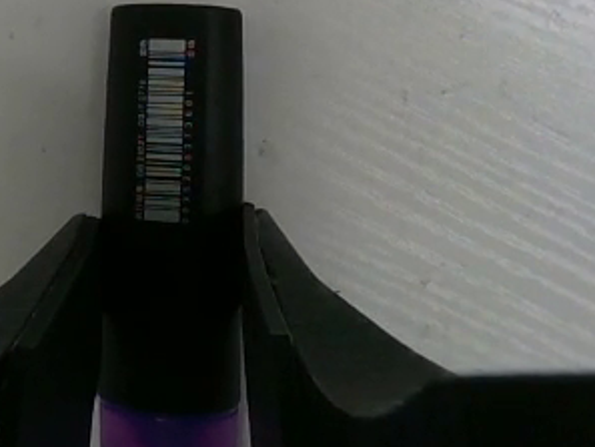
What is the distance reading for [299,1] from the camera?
0.470 ft

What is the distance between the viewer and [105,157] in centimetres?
14.2

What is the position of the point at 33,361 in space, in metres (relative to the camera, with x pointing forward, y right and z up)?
(0.080, -0.027, -0.014)

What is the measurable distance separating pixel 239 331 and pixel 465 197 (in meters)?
0.049

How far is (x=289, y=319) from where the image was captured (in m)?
0.094

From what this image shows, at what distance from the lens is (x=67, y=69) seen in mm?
148

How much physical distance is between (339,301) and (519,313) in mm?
66

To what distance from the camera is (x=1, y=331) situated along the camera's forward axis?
0.088m

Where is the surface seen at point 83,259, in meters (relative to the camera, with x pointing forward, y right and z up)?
(0.114, -0.031, -0.005)

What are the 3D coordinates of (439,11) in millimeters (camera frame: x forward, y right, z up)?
(143, 25, 38)

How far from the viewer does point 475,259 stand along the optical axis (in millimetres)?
154

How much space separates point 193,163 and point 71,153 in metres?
0.030

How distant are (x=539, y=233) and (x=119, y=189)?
0.077 metres

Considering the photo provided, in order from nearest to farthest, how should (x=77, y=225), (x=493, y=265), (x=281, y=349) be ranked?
(x=281, y=349) < (x=77, y=225) < (x=493, y=265)

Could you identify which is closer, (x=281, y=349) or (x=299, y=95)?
(x=281, y=349)

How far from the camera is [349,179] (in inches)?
5.95

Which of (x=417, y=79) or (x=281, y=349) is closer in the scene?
(x=281, y=349)

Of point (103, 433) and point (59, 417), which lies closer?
point (59, 417)

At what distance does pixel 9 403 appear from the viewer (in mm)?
70

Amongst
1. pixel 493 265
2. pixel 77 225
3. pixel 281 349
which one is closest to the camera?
pixel 281 349

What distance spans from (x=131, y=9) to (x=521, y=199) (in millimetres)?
79

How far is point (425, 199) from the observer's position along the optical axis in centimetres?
15.2
